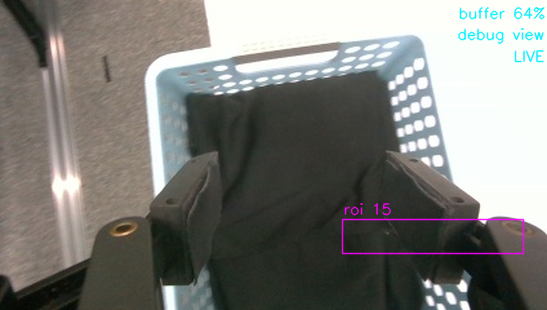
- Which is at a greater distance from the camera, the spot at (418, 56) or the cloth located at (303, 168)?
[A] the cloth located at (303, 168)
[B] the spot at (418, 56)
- A
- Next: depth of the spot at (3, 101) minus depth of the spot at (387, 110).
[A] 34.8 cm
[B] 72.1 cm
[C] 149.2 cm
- B
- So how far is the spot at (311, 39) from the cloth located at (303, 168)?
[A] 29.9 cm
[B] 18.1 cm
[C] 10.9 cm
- C
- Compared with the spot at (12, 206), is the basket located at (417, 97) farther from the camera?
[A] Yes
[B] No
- B
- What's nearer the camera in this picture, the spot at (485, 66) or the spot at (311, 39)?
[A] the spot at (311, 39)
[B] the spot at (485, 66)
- A
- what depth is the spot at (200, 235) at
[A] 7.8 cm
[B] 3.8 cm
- A
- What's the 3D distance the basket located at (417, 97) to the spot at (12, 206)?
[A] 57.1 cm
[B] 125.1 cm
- B
